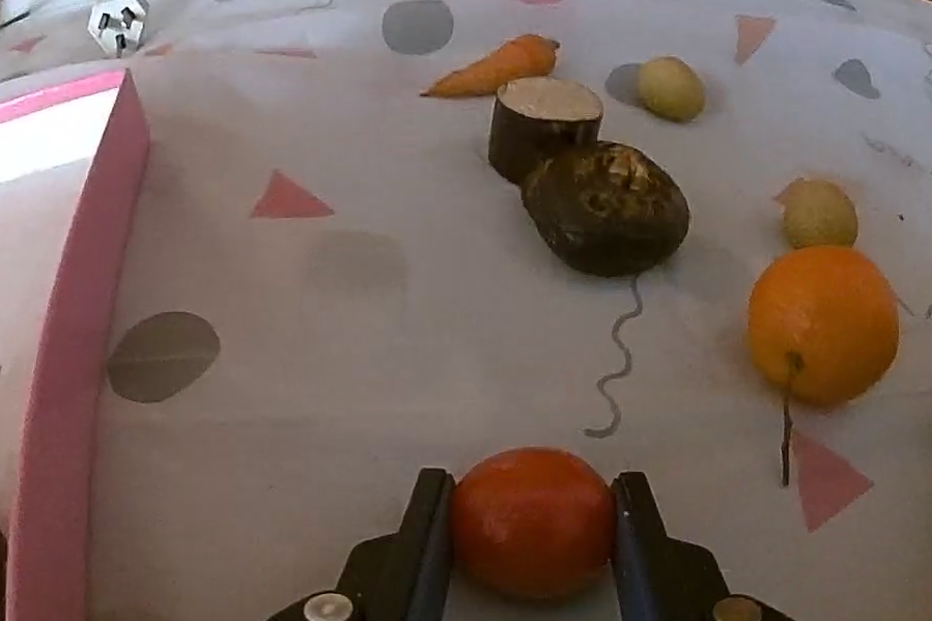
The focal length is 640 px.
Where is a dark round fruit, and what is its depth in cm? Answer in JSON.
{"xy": [612, 214], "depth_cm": 16.5}
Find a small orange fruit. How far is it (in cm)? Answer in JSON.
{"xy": [819, 312], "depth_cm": 13.5}
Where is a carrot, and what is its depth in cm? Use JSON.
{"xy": [525, 55], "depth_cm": 23.7}
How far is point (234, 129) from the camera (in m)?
0.20
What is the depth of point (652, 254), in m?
0.17
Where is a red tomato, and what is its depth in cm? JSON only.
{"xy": [531, 517], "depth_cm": 10.2}
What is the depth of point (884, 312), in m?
0.14
